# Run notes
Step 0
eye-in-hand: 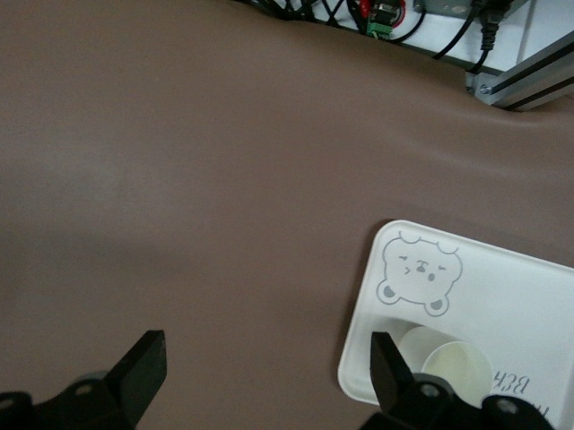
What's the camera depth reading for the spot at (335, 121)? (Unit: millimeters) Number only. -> 419
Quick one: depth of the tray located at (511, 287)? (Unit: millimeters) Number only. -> 433
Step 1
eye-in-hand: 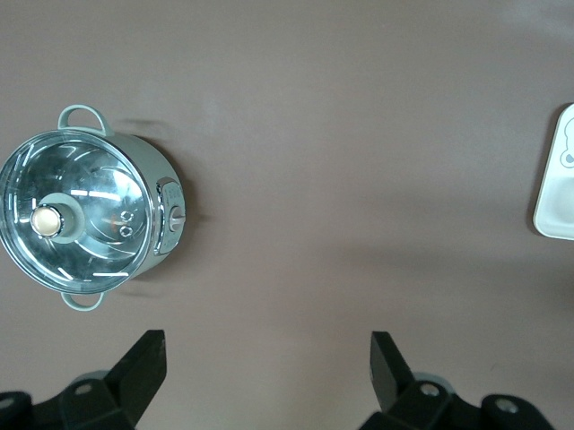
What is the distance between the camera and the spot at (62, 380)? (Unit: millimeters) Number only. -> 698
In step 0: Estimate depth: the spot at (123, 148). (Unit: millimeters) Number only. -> 401
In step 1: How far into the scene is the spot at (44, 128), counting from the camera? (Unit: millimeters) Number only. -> 618
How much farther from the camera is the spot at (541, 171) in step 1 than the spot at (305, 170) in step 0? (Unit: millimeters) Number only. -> 157
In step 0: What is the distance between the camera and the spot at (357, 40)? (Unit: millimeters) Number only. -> 421
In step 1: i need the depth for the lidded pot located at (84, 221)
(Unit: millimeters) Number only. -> 477
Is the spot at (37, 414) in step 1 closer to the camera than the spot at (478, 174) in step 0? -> Yes.
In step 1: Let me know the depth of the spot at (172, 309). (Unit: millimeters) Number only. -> 657
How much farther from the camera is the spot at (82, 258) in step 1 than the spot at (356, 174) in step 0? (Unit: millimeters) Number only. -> 109
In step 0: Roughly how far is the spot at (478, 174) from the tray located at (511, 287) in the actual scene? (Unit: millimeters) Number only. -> 148
